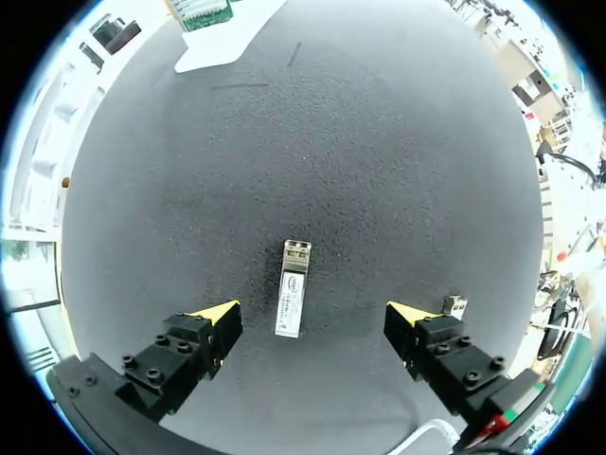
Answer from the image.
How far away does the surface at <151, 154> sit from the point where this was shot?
It's roughly 118 mm from the lens.

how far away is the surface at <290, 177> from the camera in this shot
Depth: 118 mm.

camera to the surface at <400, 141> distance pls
About 121 mm.

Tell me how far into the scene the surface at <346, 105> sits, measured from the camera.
Roughly 122 mm from the viewpoint.

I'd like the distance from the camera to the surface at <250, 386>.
About 108 mm.

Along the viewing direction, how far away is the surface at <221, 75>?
About 123 mm from the camera.

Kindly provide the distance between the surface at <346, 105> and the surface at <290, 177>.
The distance is about 70 mm.

